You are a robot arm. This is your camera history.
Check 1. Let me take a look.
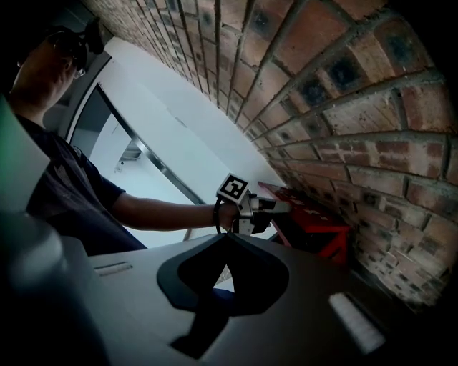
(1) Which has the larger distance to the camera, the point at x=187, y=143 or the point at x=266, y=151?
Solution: It's the point at x=187, y=143.
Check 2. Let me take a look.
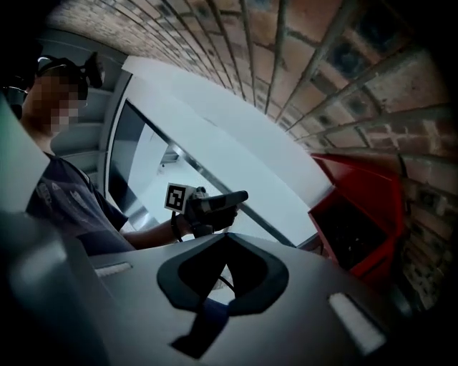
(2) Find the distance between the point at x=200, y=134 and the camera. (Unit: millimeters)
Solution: Somewhere near 739 mm.
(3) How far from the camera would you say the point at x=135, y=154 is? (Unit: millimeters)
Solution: Estimated at 1635 mm.
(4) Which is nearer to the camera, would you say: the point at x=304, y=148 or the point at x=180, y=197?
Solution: Going with the point at x=180, y=197.
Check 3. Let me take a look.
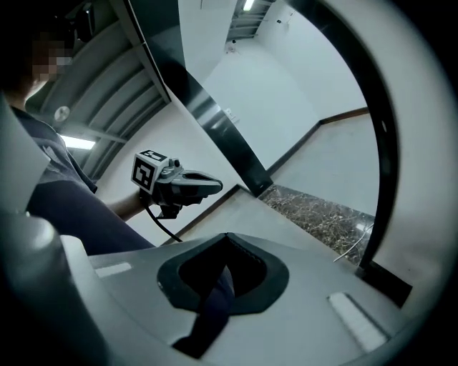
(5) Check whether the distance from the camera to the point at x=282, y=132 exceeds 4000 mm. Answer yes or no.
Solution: No
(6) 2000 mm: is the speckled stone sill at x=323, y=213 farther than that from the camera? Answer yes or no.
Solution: No
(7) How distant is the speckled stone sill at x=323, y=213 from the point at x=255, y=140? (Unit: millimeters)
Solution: Close to 1775 mm.
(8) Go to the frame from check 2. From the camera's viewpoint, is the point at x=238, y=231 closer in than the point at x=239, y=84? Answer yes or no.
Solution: No
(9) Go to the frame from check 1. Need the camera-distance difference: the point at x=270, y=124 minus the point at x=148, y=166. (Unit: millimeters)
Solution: Something like -3195 mm.
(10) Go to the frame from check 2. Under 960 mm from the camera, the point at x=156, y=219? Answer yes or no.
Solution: No
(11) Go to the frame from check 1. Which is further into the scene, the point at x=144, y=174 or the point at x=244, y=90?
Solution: The more distant is the point at x=144, y=174.
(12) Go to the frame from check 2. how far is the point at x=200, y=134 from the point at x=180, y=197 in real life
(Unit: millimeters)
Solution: ~644 mm
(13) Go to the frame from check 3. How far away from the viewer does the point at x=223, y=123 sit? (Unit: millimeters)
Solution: Depth: 1605 mm.
